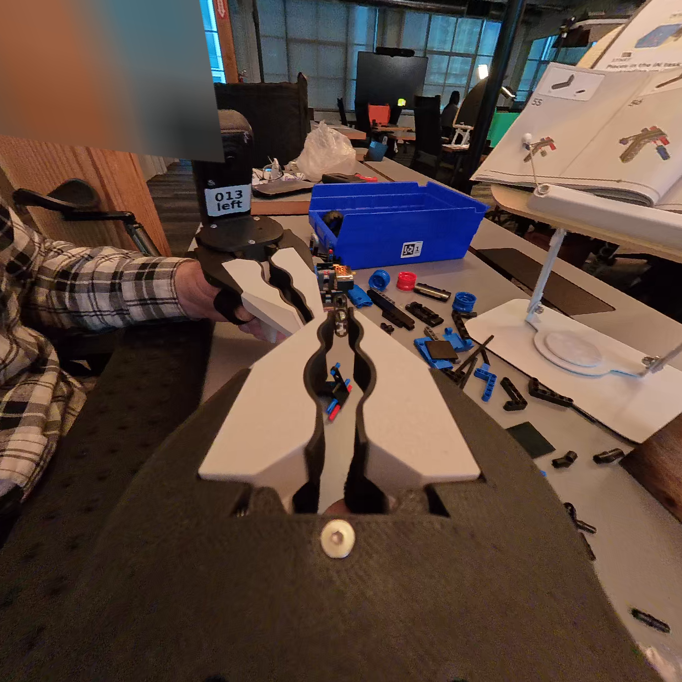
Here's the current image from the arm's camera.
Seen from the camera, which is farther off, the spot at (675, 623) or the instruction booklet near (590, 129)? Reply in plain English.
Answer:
The instruction booklet near (590, 129), I'd say.
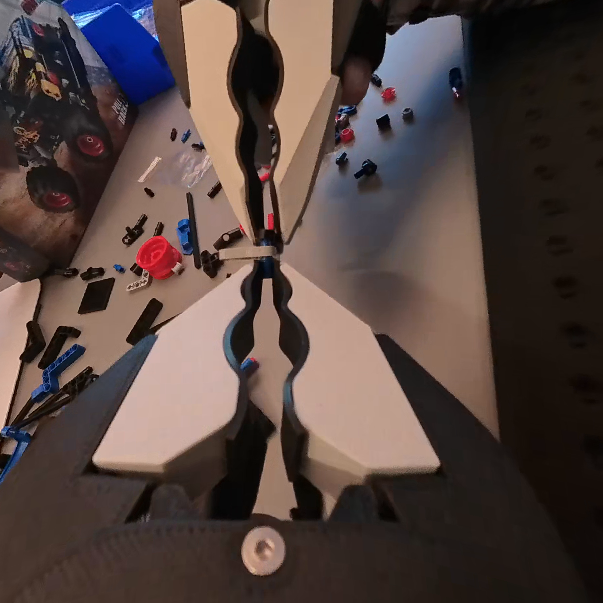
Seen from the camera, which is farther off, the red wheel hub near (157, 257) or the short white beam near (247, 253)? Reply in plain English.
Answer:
The red wheel hub, I'd say.
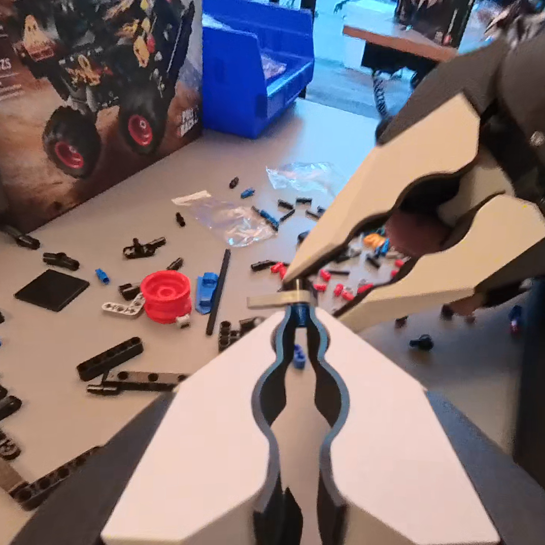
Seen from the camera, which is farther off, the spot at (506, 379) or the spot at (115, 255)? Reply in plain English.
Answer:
The spot at (115, 255), I'd say.
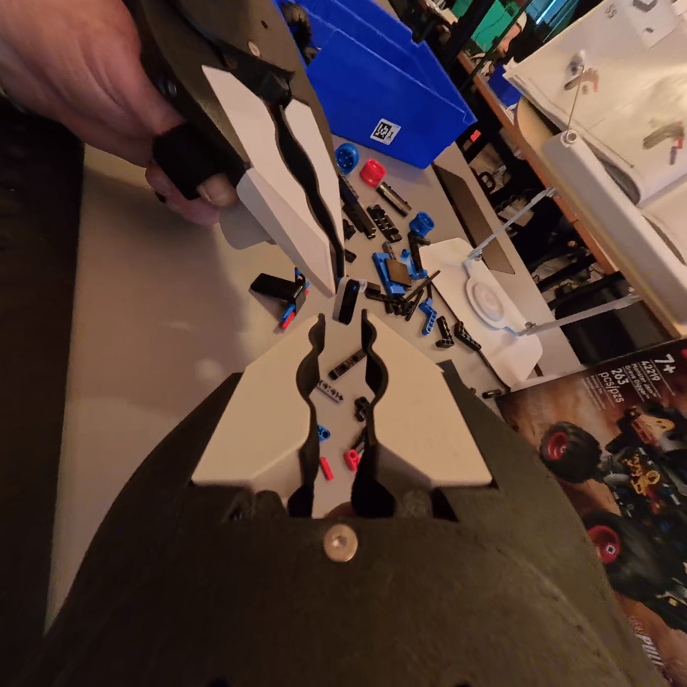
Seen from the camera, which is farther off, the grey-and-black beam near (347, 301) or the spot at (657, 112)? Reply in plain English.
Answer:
The spot at (657, 112), I'd say.
